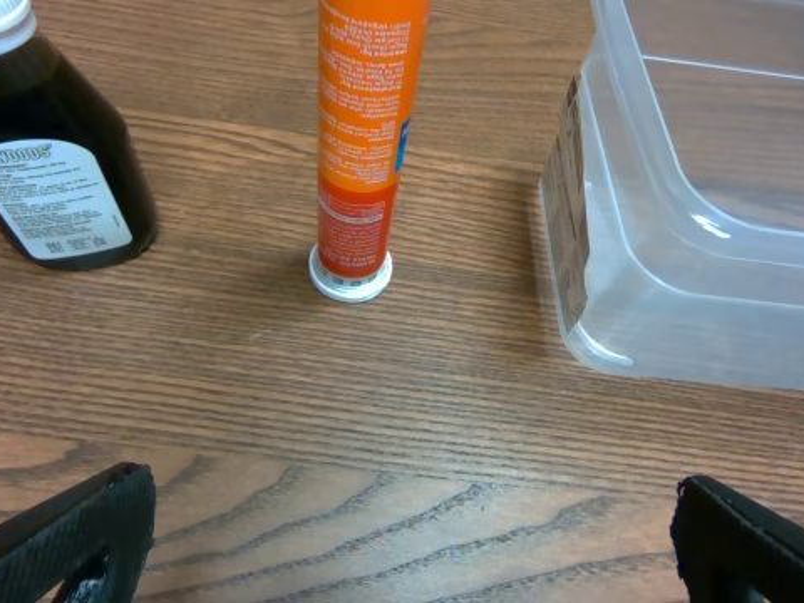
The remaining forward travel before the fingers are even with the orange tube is 69 mm.
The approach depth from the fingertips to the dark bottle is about 91 mm.
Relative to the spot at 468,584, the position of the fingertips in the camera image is higher.
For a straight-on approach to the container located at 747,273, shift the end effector 97 mm right and 11 mm up.
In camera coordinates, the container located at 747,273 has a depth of 156 mm.
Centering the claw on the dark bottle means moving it 110 mm left and 48 mm up.
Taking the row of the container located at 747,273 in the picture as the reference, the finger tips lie below it.
